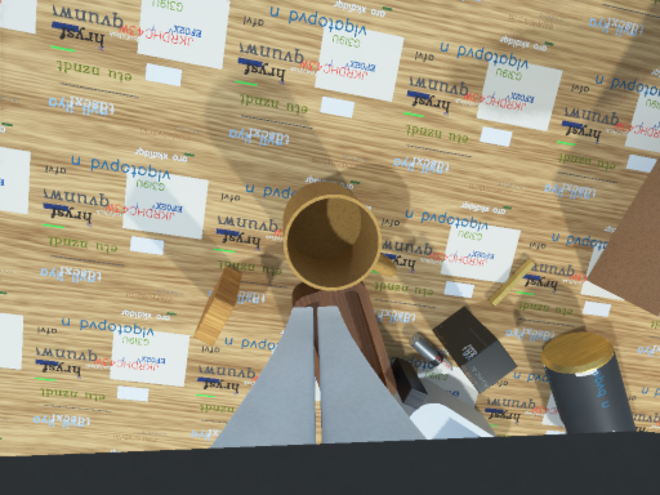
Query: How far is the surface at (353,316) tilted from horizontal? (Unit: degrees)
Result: 0
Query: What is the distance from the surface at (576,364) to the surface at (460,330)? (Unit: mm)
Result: 112
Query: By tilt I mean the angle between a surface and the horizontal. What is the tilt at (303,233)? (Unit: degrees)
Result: 0
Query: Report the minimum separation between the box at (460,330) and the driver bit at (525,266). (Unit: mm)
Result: 22
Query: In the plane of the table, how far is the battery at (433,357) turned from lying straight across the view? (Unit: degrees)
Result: 43
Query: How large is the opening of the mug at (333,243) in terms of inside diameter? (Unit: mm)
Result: 71
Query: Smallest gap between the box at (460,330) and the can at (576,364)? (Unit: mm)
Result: 58
